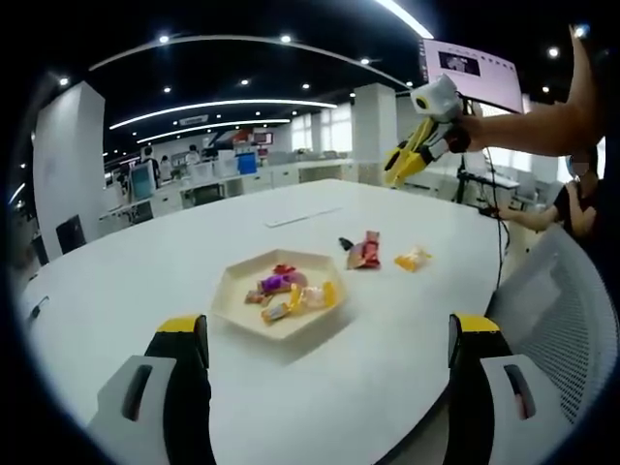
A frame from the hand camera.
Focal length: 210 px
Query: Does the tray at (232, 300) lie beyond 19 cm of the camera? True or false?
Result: true
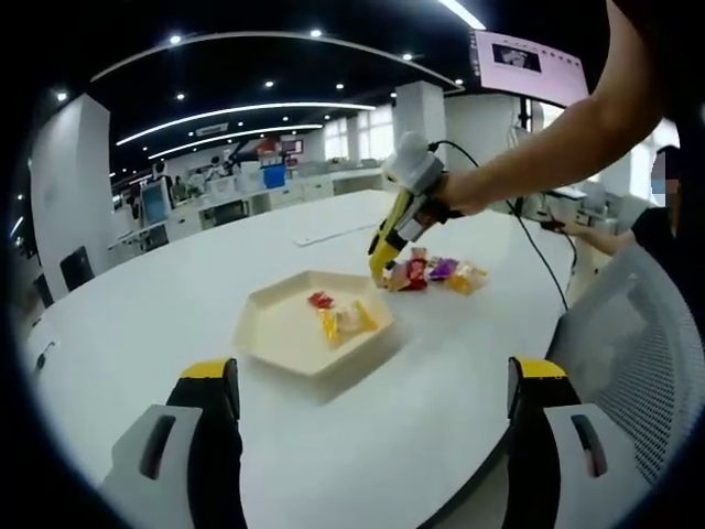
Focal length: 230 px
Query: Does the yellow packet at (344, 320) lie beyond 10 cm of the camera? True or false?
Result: true
